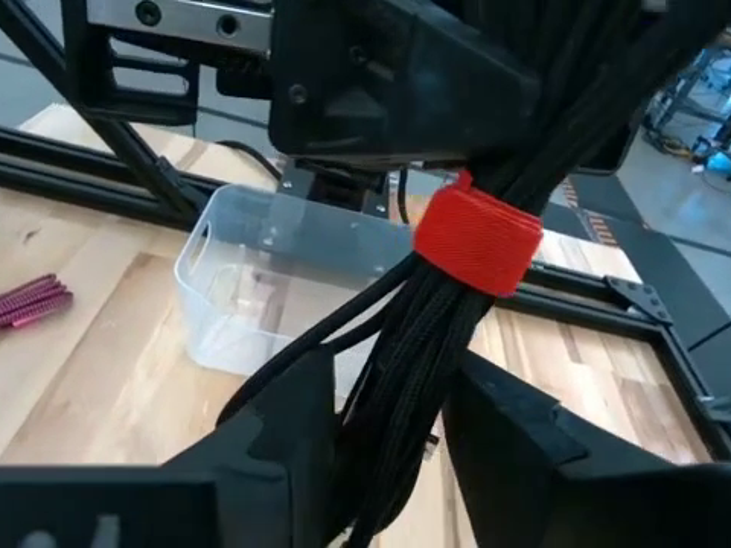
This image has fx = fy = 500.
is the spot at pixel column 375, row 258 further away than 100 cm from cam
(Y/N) N
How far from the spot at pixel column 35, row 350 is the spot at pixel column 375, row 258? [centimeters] roughly 28.6 cm
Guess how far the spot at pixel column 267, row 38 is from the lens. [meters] The depth is 0.132 m.
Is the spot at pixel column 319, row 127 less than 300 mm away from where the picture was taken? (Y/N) Y
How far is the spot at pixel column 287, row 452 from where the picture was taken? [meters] Around 0.060 m.
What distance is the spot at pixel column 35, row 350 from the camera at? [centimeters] 33.4 cm, roughly.
